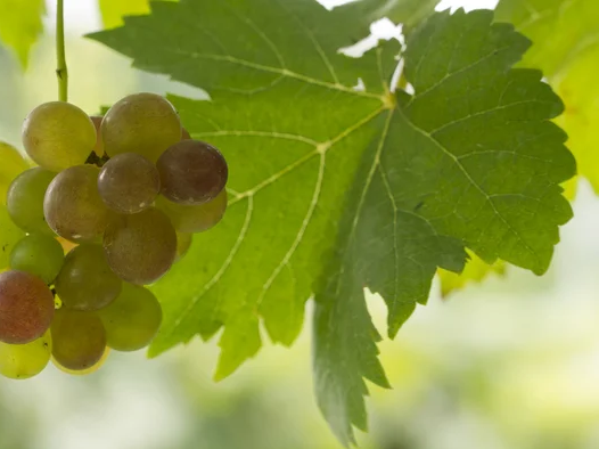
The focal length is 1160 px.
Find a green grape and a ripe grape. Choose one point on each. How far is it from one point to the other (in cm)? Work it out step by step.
Green grape: at (140, 125), depth ≈ 27.2 cm
Ripe grape: at (140, 246), depth ≈ 26.7 cm
Gap in the image plane ≈ 2.8 cm
Depth gap = 27.2 − 26.7 = 0.5 cm
Straight-line distance = √(gap in the image plane² + depth gap²) = √(2.8² + 0.5²) = 2.8 cm
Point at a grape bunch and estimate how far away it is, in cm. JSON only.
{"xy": [76, 230], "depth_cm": 27.0}
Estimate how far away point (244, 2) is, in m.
0.35
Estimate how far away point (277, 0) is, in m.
0.35
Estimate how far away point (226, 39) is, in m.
0.35
